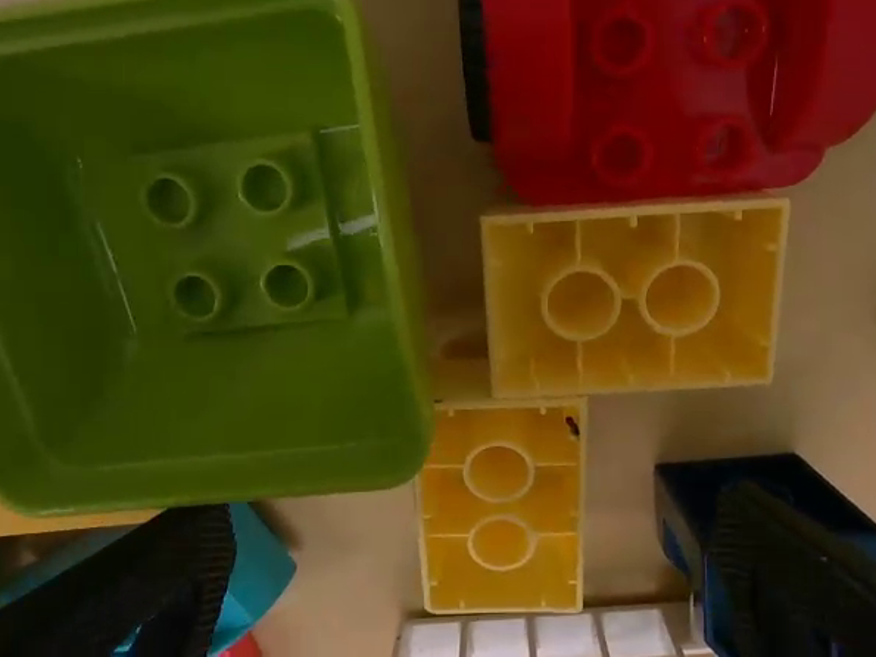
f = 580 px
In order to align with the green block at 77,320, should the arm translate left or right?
left
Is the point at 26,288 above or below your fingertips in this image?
above
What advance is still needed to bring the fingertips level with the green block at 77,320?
0.017 meters
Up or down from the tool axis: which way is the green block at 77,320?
up
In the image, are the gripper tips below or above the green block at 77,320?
below
